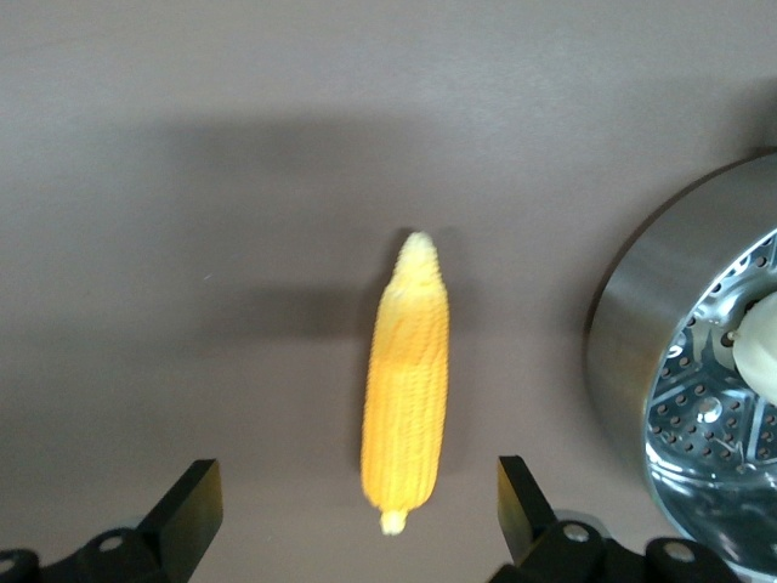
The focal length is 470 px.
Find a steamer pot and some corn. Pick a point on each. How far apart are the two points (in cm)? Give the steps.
Steamer pot: at (681, 388), depth ≈ 29.8 cm
Corn: at (407, 388), depth ≈ 26.4 cm
Offset across the image ≈ 17.7 cm
Depth offset = 29.8 − 26.4 = 3.4 cm
Total distance = √(offset across the image² + depth offset²) = √(17.7² + 3.4²) = 18.0 cm
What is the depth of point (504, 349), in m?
0.300
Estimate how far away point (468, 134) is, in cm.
25.5
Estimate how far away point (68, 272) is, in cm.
28.6
